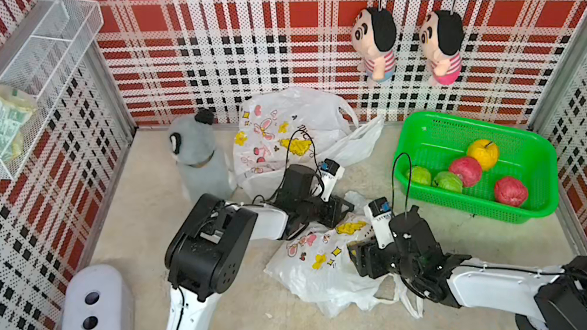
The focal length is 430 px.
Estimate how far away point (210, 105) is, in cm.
124.2
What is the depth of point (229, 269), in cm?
60.2
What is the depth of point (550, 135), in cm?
121.7
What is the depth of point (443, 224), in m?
1.034
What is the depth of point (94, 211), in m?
1.104
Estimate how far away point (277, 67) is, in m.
1.142
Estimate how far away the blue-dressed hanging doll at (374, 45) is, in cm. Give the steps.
Edge pixels: (374, 8), (374, 82)
Physical size ≈ 16.0 cm
Size in pixels = 82 − 8 = 74 px
Distance = focal length × physical size / size in pixels = 430 × 16.0 / 74 = 93.0 cm
